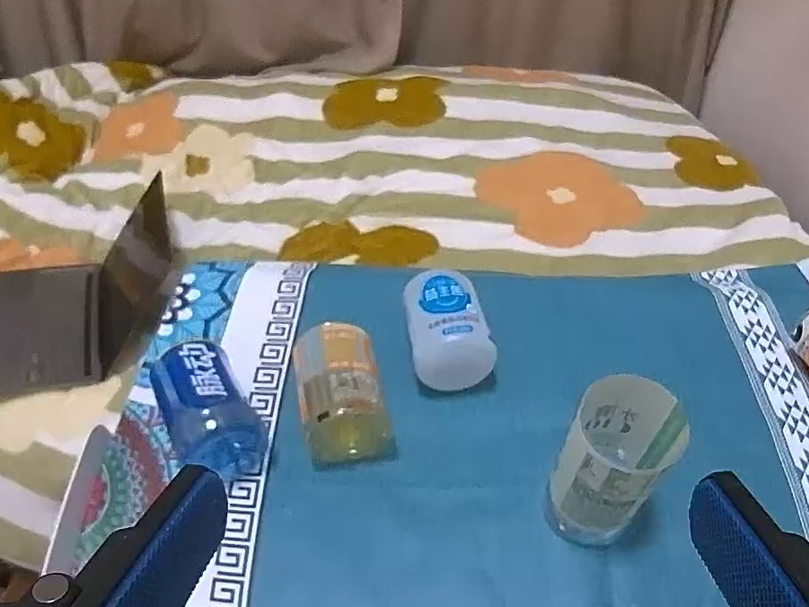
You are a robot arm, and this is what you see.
Is the 0.03 meters opening of the gripper too small for the white bottle at pixel (452, 349)?

yep

Reply with right or left: which side of the blue bottle at pixel (213, 426) is the white bottle at pixel (452, 349) on in the image?

right

